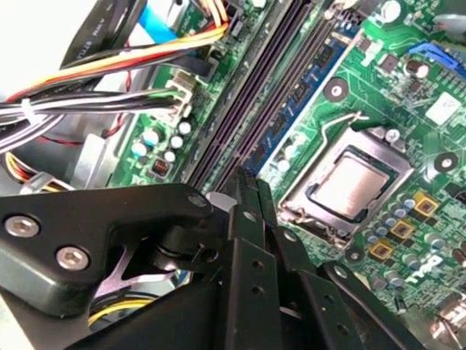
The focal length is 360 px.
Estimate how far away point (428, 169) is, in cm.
19.7
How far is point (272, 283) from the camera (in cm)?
9.3
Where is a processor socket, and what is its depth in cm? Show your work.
Location: (350, 180)
Opposite edges: (306, 229), (384, 140)
Size in the image = √((384 − 306)² + (229 − 140)²) = 118 px
Real size ≈ 6.6 cm
Distance from the camera = focal length × real size / size in the image = 360 × 6.6 / 118 = 20.1 cm
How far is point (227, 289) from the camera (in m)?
0.085
